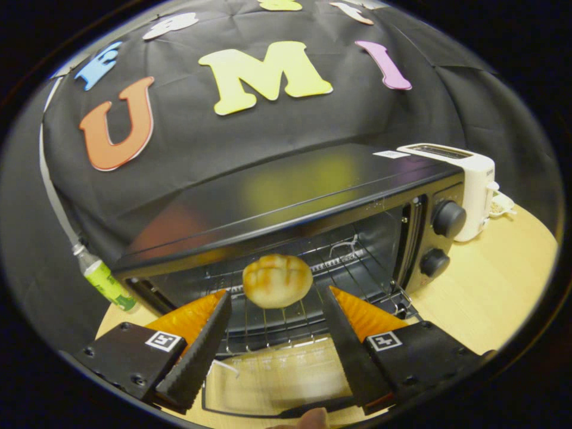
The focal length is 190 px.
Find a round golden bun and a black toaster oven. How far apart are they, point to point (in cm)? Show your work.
Round golden bun: at (276, 279), depth ≈ 18.1 cm
Black toaster oven: at (297, 185), depth ≈ 16.9 cm
Offset across the image ≈ 10.6 cm
Depth offset = 18.1 − 16.9 = 1.2 cm
Distance = √(offset across the image² + depth offset²) = √(10.6² + 1.2²) = 10.7 cm
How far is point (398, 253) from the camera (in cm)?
16.5
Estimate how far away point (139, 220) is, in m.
0.457
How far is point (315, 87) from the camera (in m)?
0.416
